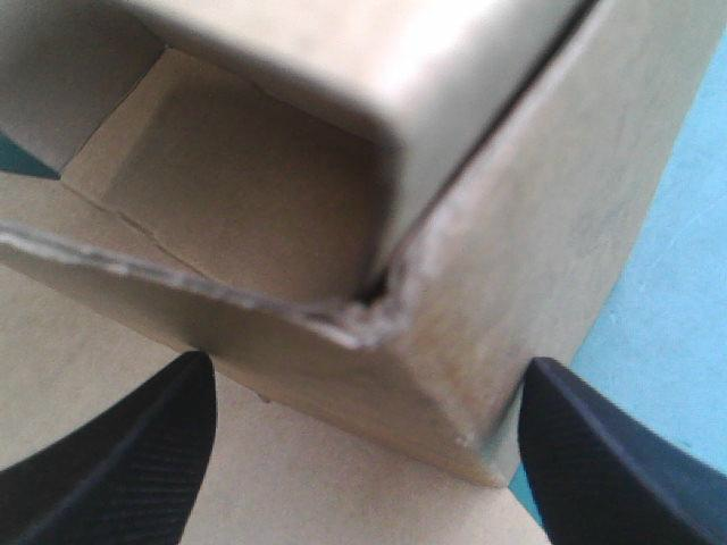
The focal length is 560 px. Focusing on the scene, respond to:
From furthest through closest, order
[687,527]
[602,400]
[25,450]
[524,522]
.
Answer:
[25,450]
[524,522]
[602,400]
[687,527]

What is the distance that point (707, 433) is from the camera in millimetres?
198

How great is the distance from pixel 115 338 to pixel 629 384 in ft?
0.718

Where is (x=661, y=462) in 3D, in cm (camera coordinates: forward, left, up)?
(8.0, -4.2, -3.1)

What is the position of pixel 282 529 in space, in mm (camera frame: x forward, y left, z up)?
(210, 30, -105)

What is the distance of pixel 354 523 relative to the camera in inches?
8.09

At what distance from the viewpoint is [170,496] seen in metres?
0.098

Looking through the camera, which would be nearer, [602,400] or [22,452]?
[602,400]

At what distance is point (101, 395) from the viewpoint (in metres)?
0.250

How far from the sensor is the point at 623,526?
79 mm

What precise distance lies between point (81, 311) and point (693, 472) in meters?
0.264

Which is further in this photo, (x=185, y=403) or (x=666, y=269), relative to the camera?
(x=666, y=269)

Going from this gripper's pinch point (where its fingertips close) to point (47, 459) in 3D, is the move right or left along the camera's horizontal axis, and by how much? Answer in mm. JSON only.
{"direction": "left", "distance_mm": 44}

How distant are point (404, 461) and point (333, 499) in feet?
0.099

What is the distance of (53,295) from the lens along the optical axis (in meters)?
0.277

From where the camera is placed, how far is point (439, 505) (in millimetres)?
203

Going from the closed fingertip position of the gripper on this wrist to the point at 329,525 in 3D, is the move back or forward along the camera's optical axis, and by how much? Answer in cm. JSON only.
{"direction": "forward", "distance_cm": 8.5}

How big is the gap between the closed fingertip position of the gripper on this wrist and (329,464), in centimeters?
10.8

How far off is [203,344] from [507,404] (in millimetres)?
66

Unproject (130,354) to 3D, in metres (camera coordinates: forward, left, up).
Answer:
(0.255, 0.105, -0.049)

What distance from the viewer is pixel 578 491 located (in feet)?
0.309

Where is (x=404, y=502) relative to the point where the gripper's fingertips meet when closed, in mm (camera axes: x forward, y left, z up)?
(83, -14, -61)

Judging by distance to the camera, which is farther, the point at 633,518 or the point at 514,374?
the point at 514,374

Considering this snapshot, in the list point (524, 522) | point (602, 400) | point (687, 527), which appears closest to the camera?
point (687, 527)

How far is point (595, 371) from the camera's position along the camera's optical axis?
8.40 inches

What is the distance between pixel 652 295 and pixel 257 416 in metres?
0.164

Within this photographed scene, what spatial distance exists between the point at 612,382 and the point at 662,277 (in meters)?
0.047
